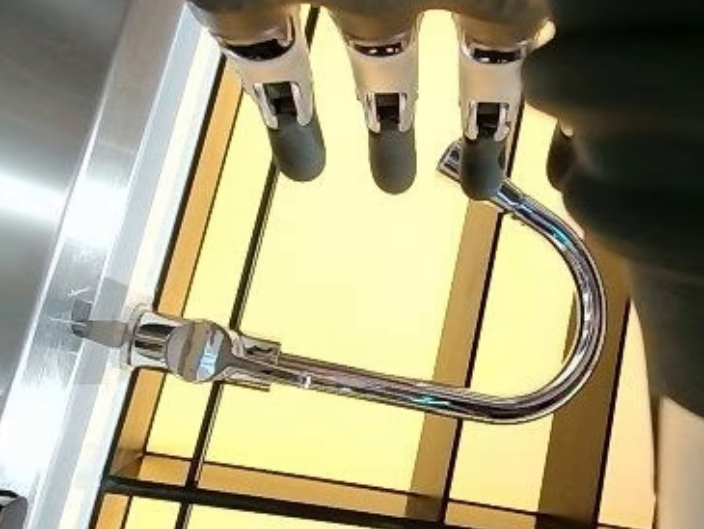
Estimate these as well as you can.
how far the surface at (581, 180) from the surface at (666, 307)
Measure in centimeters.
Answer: ~1.9 centimeters.
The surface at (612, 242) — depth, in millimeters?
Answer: ~70 millimeters.
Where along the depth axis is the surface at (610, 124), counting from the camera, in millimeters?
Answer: ~63 millimeters.
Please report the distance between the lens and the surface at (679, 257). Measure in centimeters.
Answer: ~6.3 centimeters.
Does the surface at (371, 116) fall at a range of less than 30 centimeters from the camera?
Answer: Yes.
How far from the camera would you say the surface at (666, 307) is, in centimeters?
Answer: ~6.9 centimeters.
